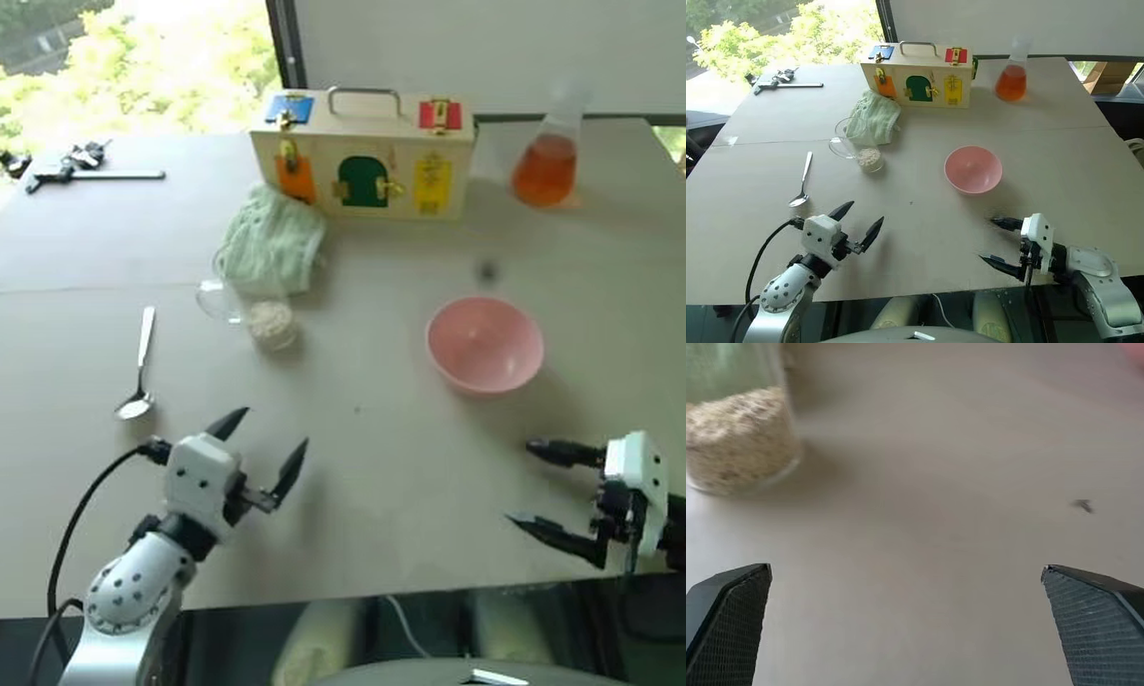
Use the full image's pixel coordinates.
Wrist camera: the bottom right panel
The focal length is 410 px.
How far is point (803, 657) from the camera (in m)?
0.12
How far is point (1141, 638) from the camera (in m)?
0.07
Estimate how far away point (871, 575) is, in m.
0.15
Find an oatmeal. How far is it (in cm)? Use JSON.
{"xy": [733, 437], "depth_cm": 18.0}
